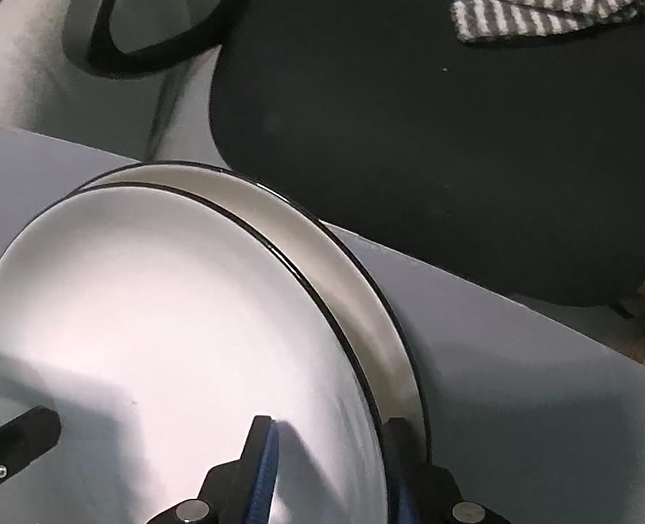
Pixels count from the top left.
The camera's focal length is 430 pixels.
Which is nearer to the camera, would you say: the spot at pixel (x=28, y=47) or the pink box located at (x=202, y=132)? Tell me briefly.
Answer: I don't see the pink box anywhere in the frame.
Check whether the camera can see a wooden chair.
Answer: no
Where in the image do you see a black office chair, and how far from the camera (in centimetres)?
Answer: (x=448, y=117), 32.9 cm
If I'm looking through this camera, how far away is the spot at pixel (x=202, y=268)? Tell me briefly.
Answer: The distance between the lens and the spot at pixel (x=202, y=268) is 11.2 cm.
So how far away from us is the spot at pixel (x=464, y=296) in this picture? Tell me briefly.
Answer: The camera is separated from the spot at pixel (x=464, y=296) by 12.5 cm.
